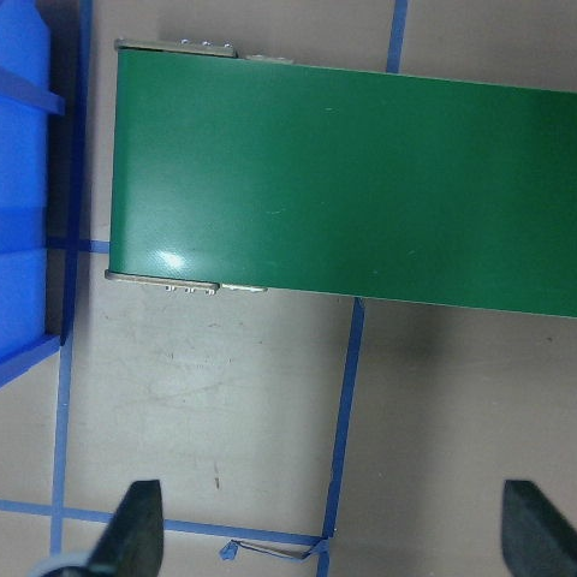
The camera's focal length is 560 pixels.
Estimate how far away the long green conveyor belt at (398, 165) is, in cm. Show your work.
Actual size: about 14.8 cm
Edges: (386, 297), (407, 77)
Size in pixels = sqrt((407 - 386)^2 + (297 - 77)^2) = 221 px
Depth = focal length * actual size / size in pixels = 560 * 14.8 / 221 = 37.5 cm
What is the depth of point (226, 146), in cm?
37.7
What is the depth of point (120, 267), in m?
0.39
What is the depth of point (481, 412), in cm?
47.4
